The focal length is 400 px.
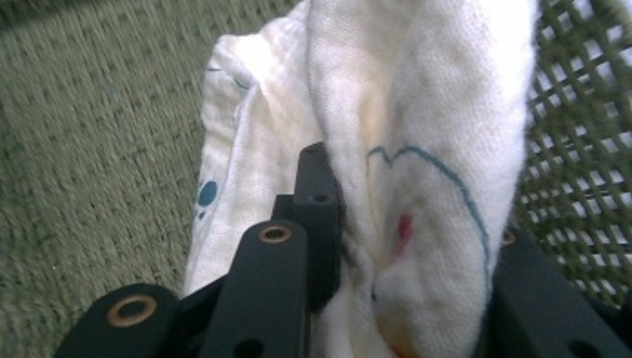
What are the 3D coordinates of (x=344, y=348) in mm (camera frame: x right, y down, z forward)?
(6, 36, 82)

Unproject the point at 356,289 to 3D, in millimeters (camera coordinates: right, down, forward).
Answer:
(9, 25, 89)

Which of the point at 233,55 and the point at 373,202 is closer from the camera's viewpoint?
the point at 373,202

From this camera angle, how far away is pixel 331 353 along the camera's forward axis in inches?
3.20

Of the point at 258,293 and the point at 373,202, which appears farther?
the point at 373,202

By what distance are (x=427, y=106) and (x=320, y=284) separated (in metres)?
0.045

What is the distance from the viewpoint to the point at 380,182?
0.088 metres

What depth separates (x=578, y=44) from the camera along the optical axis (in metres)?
0.156

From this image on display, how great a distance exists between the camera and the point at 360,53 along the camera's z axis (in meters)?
0.097

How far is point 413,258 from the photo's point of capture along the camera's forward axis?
0.070 meters

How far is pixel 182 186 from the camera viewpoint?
0.228 metres

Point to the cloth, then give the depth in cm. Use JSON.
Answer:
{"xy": [407, 149], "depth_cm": 7.3}

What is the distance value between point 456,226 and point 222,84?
0.484 ft

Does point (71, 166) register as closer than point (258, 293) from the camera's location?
No

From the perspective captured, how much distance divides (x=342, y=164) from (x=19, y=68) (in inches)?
9.32

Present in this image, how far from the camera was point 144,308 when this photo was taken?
64mm

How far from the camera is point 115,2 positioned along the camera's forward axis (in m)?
0.250

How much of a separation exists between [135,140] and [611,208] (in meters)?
0.246
